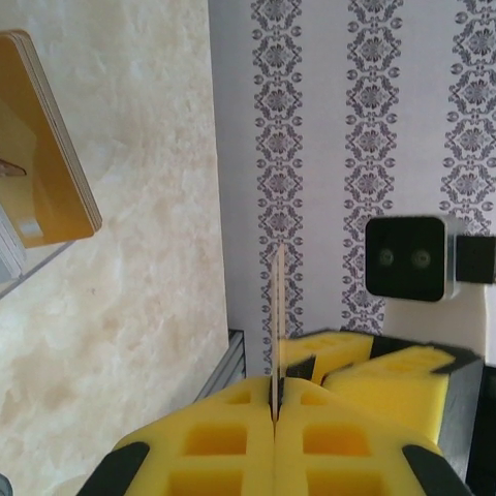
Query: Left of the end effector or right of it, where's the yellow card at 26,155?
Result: Aligning the TCP with the yellow card at 26,155 requires a shift to the left.
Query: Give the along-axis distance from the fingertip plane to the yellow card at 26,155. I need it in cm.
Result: Only counting the approach direction, the yellow card at 26,155 is forward of the fingertip plane by 9.4 cm.
